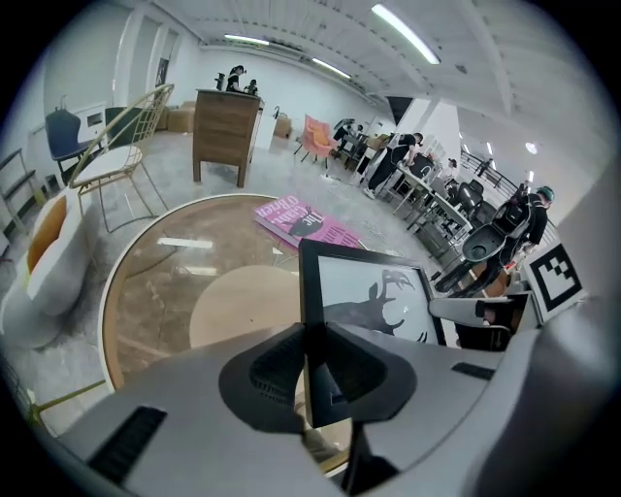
which is deeper point column 351, row 225 or point column 379, row 159 It's point column 379, row 159.
Less than 1.1m between the lens and point column 258, row 141? Return a boolean. false
Of the pink magazine and point column 303, row 172, which is a longer way from the camera? I'd go with point column 303, row 172.
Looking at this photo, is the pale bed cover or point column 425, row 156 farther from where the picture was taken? I can't find the pale bed cover in this picture.
